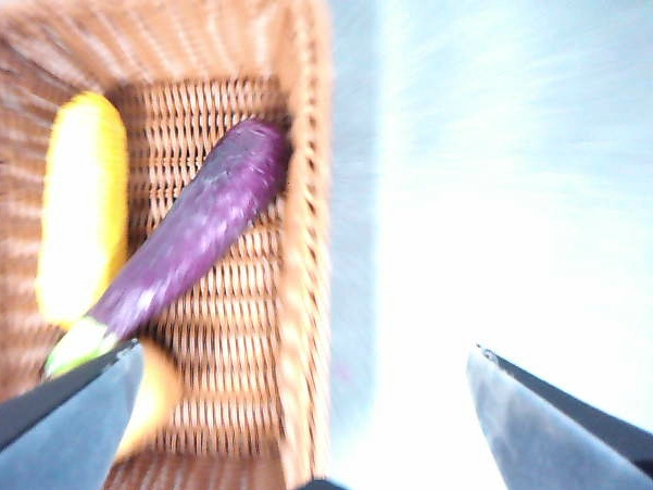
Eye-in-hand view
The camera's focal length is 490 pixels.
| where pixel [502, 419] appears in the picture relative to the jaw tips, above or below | below |
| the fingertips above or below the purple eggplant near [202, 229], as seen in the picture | below |
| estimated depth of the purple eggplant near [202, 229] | 25cm |
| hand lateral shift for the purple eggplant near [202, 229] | left: 6cm |
